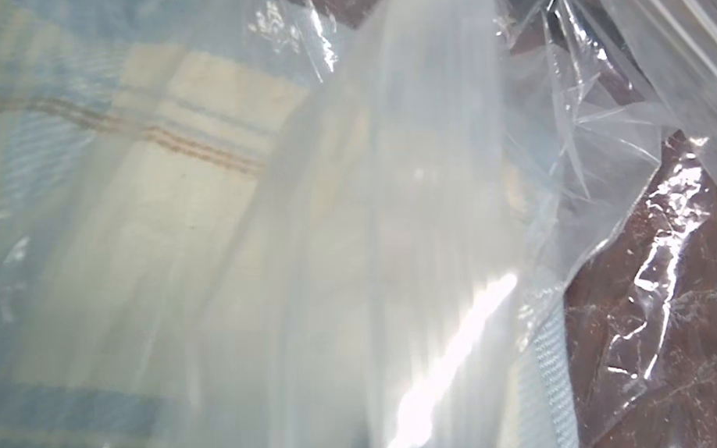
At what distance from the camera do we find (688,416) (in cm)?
25.8

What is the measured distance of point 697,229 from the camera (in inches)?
12.13

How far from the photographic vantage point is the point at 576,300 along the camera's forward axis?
0.258 metres

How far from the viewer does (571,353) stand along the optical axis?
0.246 meters

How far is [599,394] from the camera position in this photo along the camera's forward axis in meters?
0.245
